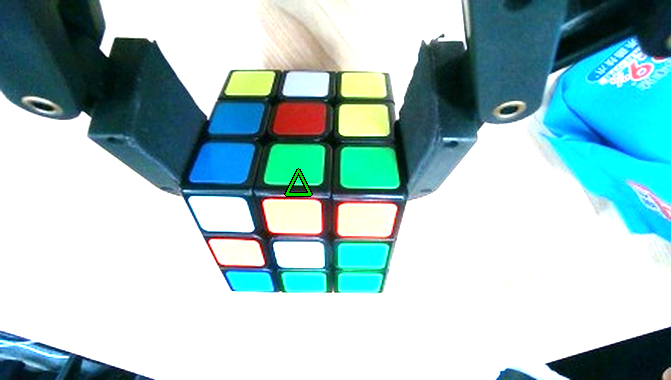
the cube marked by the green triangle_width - 5 centimeters
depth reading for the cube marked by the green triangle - 8 centimeters
